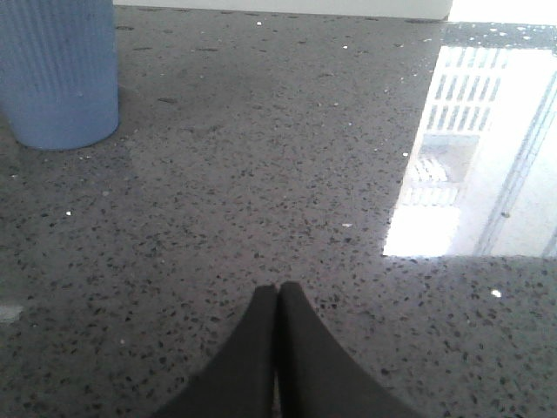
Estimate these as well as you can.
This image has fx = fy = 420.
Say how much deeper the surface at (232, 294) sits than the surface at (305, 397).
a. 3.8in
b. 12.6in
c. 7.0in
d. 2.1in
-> a.
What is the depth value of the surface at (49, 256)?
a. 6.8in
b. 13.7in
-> a.
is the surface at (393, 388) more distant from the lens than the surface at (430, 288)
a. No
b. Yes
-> a.
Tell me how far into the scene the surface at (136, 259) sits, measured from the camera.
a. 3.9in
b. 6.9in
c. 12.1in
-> b.
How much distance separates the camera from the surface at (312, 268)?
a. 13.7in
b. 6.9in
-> b.
